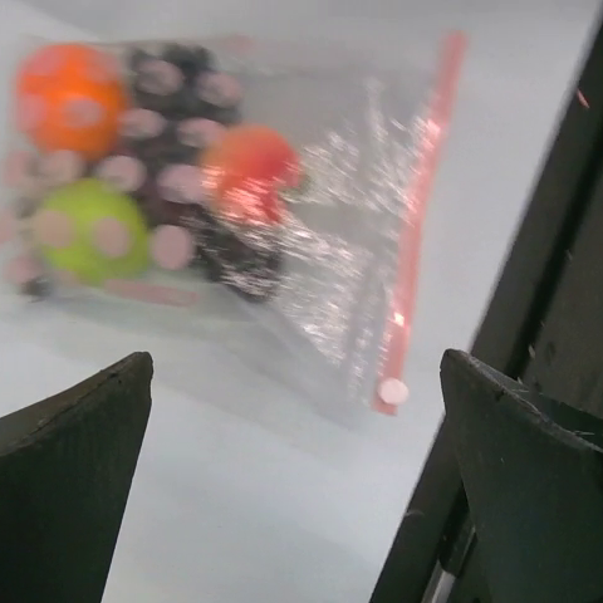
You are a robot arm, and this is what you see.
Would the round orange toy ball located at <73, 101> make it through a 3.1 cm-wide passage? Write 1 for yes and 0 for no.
0

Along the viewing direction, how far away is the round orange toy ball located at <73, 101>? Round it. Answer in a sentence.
In camera coordinates, the round orange toy ball located at <73, 101> has a depth of 32 cm.

